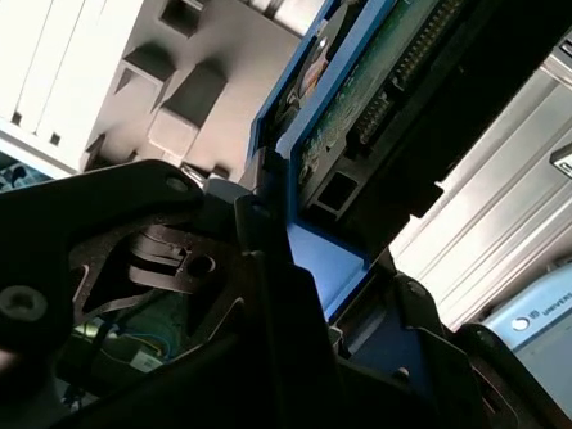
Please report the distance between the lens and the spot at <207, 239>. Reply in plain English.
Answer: I'd estimate 11.1 cm.
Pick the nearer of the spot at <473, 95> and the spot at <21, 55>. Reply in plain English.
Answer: The closer one is the spot at <473, 95>.
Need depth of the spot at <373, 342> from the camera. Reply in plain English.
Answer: Looks like 12.1 cm.
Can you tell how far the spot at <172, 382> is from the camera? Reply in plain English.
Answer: The spot at <172, 382> sits about 7.2 cm away.
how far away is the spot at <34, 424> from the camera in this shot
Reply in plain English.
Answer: Roughly 6.7 cm from the viewpoint.
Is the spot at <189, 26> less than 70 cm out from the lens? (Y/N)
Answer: Y.
